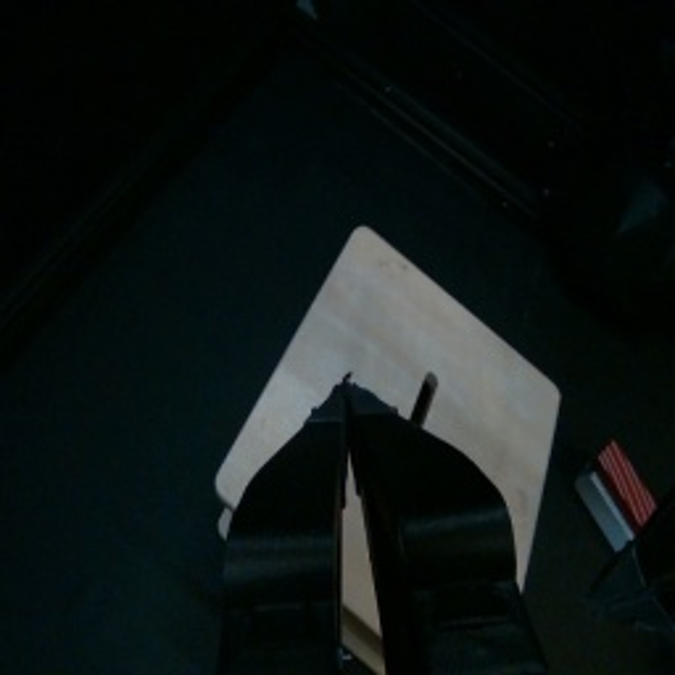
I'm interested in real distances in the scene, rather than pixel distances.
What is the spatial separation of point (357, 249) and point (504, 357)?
9.5 centimetres

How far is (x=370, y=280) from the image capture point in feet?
0.737

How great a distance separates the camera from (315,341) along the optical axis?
0.206m

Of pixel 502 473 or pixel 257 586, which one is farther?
pixel 502 473

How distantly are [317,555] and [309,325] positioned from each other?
14.2 centimetres

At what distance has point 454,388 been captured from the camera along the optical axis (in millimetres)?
219

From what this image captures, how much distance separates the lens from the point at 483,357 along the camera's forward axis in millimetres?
230

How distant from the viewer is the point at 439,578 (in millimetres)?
71

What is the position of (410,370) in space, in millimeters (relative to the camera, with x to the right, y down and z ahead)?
(37, 12, 215)

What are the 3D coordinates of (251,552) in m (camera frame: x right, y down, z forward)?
(-0.015, 0.027, 0.070)

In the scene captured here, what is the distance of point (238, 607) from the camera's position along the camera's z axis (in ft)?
0.228

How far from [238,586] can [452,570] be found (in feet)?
0.119

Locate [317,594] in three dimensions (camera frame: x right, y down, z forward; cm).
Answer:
(-0.4, 3.2, 7.0)

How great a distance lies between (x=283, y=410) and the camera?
7.54 inches

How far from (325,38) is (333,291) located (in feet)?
1.127

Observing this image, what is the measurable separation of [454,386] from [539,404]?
53mm

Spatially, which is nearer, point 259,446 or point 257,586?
point 257,586

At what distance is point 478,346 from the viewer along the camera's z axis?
231mm

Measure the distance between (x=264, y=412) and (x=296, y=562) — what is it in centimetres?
12.2

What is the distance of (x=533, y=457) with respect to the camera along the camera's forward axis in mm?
219
